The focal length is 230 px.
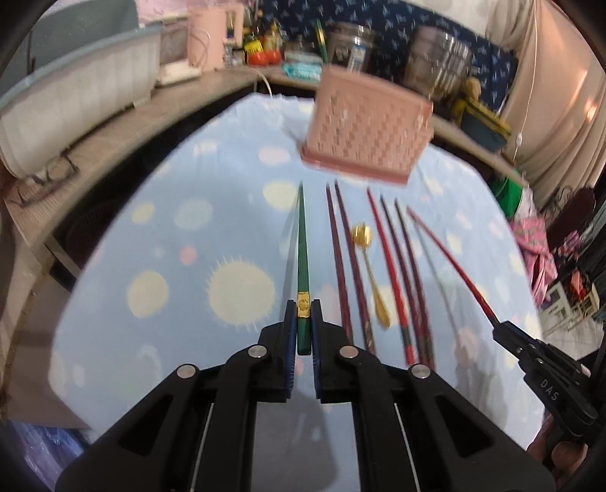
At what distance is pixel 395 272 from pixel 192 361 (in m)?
0.222

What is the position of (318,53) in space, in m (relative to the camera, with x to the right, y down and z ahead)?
(0.078, -0.989, 0.896)

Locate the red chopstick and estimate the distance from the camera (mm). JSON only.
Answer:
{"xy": [451, 259], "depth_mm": 277}

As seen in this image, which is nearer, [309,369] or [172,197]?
[309,369]

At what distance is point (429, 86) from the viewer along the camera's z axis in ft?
2.184

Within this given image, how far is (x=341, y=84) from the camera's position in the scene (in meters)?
0.238

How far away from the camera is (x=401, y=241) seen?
27.7 cm

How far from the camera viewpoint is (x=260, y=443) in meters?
0.128

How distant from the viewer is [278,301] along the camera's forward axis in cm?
20.5

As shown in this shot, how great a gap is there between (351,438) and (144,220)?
30.6 centimetres

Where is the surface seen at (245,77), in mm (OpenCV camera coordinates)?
(-160, -464, 505)

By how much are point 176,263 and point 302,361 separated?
0.493 feet

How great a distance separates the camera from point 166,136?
1.079 ft

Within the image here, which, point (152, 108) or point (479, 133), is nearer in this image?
point (152, 108)

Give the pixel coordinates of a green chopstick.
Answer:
[303, 242]

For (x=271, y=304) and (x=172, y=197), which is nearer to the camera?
(x=271, y=304)

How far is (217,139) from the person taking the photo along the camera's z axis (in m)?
0.339

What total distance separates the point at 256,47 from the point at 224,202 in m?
0.994

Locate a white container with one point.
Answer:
[76, 101]

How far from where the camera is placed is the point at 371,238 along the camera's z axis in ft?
0.866
